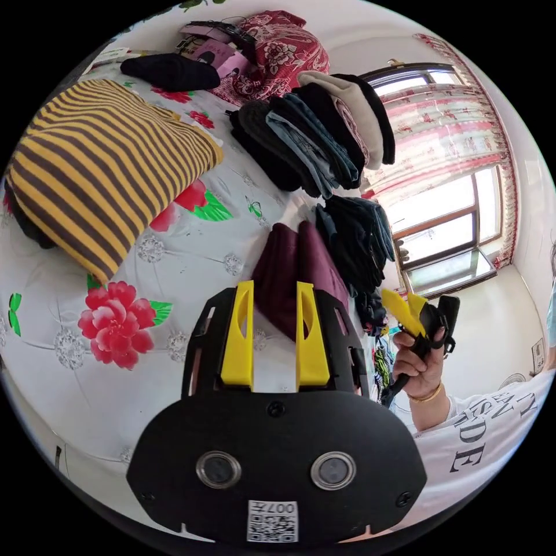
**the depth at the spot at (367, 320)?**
25.6 inches from the camera.

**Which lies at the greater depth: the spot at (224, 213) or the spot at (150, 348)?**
Farther: the spot at (224, 213)

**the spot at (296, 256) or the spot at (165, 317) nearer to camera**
I'd say the spot at (165, 317).

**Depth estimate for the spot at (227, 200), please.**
9.1 inches.

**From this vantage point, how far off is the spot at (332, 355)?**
Roughly 2.8 inches.

